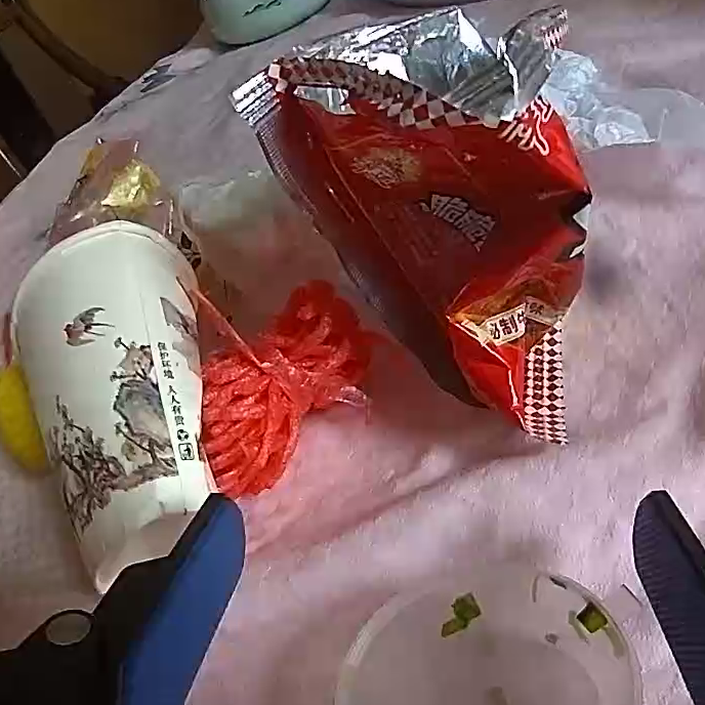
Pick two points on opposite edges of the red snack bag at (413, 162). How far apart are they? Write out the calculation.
Physical span ≈ 9.5 cm
Opposite edges: (394, 24), (445, 389)
Apparent span = sqrt((445 - 394)^2 + (389 - 24)^2) = 369 px
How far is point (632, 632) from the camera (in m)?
0.122
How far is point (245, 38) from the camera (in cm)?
52.7
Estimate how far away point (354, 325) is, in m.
0.175
